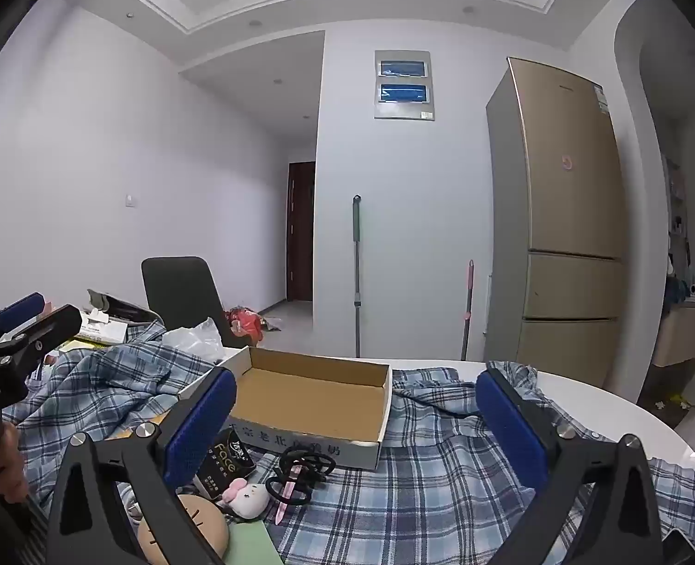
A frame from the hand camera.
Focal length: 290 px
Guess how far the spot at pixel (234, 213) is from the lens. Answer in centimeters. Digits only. 284.0
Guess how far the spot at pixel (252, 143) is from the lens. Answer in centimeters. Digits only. 298.9
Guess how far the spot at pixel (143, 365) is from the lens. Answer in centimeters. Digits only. 33.8
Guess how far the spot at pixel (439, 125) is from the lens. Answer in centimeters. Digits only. 129.5
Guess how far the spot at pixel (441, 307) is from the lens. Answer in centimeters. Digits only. 141.1
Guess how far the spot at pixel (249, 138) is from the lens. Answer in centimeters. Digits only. 292.2
